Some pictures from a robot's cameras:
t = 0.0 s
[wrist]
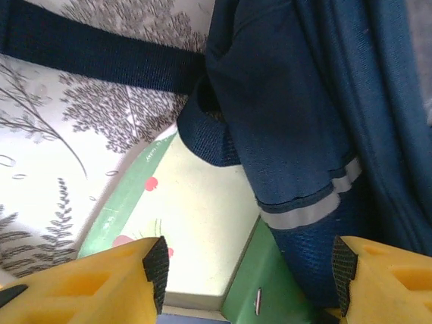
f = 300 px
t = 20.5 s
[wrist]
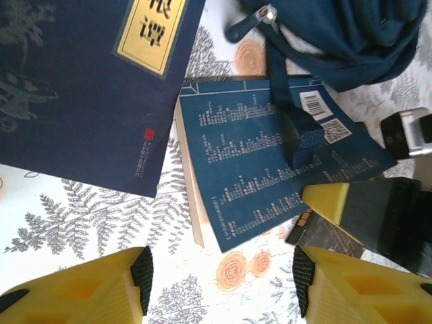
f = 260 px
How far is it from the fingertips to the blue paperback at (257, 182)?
roughly 13.2 centimetres
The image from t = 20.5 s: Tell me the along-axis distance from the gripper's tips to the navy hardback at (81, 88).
roughly 7.9 centimetres
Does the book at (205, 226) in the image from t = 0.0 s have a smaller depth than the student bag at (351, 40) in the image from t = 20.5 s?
yep
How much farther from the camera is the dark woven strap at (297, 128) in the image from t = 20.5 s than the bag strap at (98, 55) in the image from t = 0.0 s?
7.8 centimetres
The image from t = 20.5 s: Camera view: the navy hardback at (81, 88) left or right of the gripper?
left
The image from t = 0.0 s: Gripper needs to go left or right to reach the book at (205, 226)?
left
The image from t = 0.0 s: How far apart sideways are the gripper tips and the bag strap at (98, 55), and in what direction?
7.3 centimetres to the left
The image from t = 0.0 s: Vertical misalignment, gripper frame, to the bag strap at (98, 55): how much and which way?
4.8 centimetres up
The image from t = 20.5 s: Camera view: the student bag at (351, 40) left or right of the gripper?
right
